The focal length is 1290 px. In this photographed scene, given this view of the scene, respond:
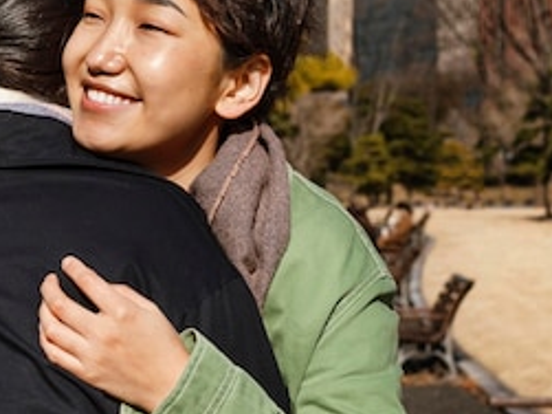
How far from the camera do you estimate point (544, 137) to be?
3695cm

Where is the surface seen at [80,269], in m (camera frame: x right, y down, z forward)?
(-0.18, 0.06, 1.20)

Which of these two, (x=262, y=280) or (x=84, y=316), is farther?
(x=262, y=280)

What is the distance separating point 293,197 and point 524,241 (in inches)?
1062

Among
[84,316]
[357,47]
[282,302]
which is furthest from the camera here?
[357,47]

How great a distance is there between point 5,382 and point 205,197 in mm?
377

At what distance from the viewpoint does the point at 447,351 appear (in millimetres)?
10542

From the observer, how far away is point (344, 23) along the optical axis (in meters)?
44.8

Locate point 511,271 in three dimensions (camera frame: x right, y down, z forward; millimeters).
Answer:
(3578, 985, 20044)

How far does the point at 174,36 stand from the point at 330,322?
37 centimetres

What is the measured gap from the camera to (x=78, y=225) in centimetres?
123

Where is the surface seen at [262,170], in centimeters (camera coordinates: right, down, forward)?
(-2, -4, 148)

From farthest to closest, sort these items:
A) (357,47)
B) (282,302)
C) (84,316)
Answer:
(357,47) > (282,302) > (84,316)

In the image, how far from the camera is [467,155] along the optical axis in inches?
2019

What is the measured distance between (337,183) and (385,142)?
14.7 ft

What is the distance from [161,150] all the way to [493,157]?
1964 inches

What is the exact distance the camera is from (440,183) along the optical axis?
1979 inches

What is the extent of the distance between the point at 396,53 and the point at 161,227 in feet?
159

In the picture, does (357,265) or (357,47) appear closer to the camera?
(357,265)

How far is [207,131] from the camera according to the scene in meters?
1.59

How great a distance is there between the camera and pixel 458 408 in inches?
358

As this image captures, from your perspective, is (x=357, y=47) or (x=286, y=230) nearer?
(x=286, y=230)

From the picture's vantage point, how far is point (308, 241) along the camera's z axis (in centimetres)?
143
